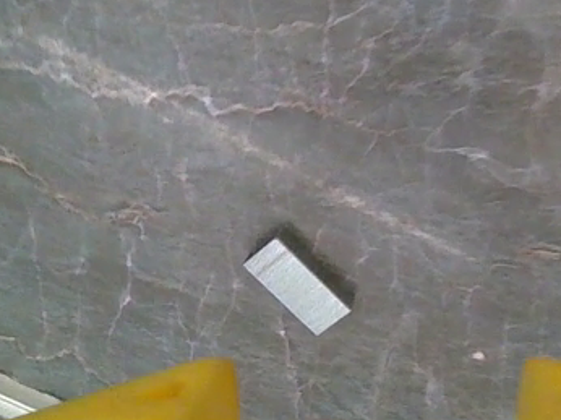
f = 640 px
Prompt: how much left or right till im lined up with the staples seen at (299, 284)
Response: 2.0 centimeters left

Prompt: if the hand moves 9 centimeters straight ahead, does it still fall short of the staples seen at (299, 284)
Reply YES or NO.
Response: NO

